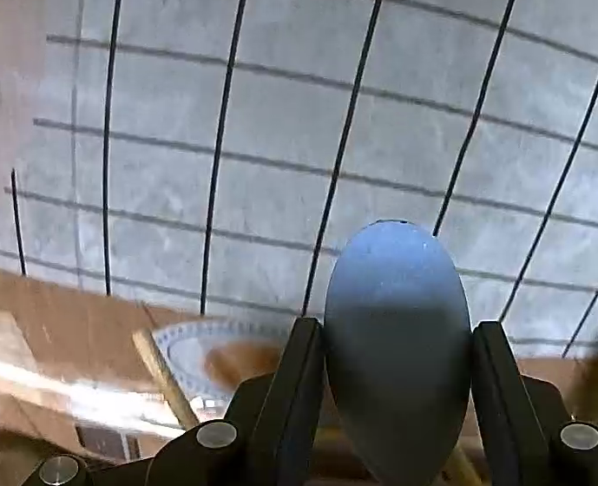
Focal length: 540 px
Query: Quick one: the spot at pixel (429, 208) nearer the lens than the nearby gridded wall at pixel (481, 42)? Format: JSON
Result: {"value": false}
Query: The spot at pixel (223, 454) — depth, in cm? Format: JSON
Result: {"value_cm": 7.9}
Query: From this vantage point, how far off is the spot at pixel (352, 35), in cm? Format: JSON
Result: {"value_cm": 15.4}
